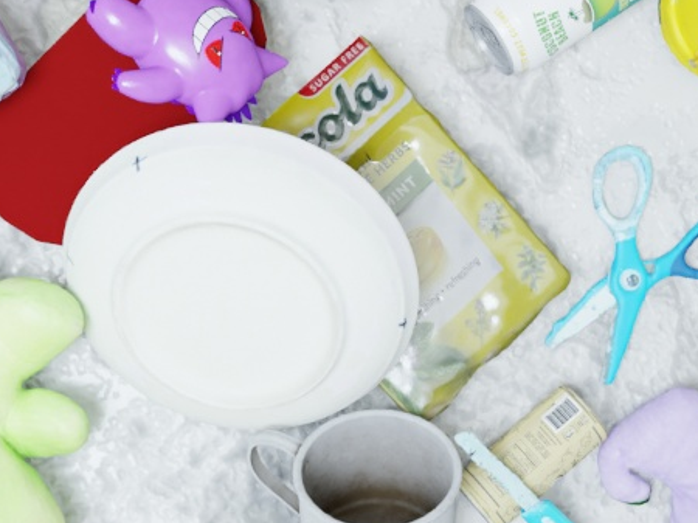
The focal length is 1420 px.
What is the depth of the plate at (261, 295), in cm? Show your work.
Opposite edges: (66, 275), (418, 275)
Physical span ≈ 17.5 cm
Span in the image = 418 - 66 = 352 px
Depth = focal length × physical span / span in the image = 1420 × 17.5 / 352 = 70.6 cm
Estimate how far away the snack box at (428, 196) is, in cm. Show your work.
Opposite edges: (280, 103), (497, 354)
Physical span ≈ 17.7 cm
Span in the image = √((497 - 280)² + (354 - 103)²) = 332 px
Depth = focal length × physical span / span in the image = 1420 × 17.7 / 332 = 75.7 cm
